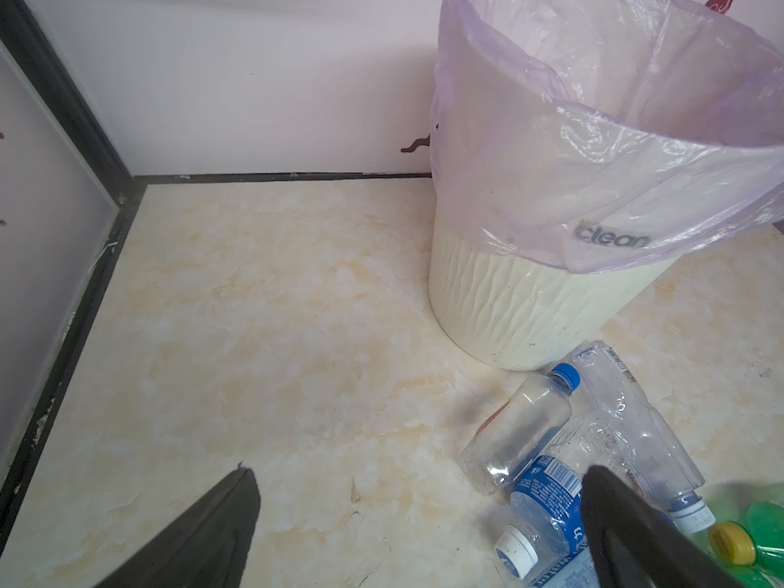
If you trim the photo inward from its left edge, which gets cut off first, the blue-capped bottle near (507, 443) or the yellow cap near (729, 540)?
The blue-capped bottle
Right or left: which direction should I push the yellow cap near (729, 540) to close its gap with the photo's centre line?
Left
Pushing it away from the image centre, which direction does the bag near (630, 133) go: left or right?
Right
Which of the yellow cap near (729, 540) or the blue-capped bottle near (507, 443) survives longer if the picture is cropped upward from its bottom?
The blue-capped bottle
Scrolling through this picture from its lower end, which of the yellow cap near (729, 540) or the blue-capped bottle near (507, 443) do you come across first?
The yellow cap
